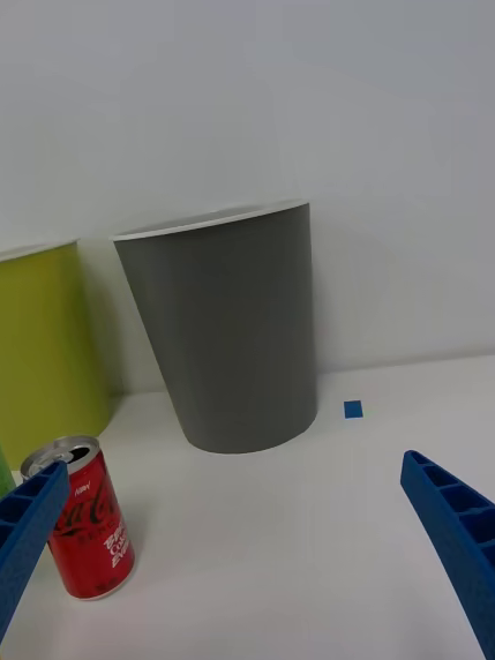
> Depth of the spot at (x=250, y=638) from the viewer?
Its depth is about 264 millimeters.
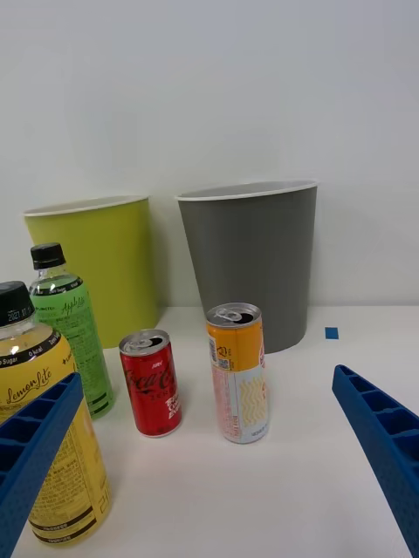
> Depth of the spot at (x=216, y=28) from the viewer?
Its depth is about 516 millimeters.
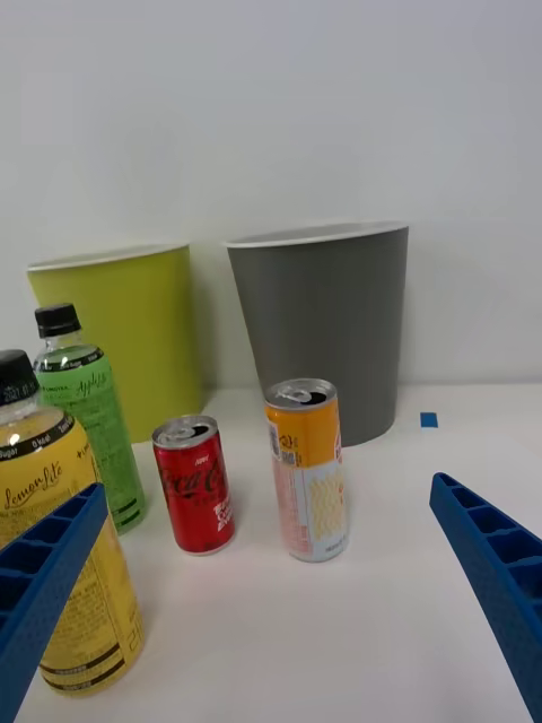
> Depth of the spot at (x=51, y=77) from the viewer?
Its depth is about 578 millimeters.
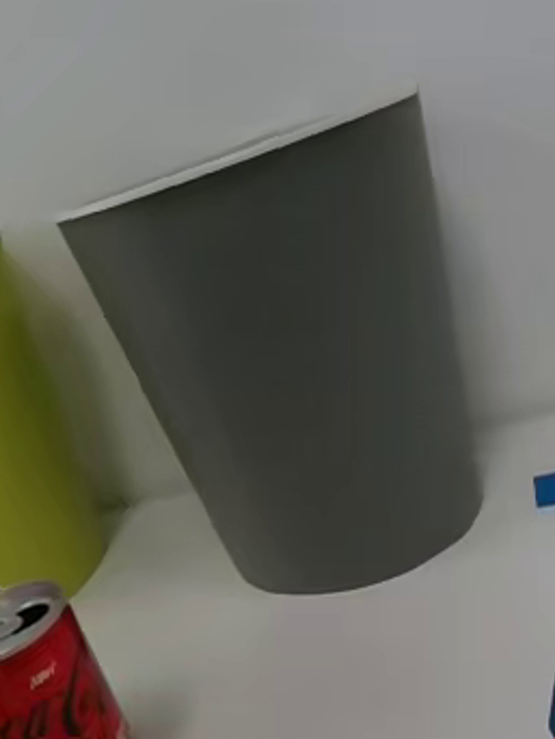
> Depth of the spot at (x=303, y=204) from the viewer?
Its depth is about 380 millimeters.
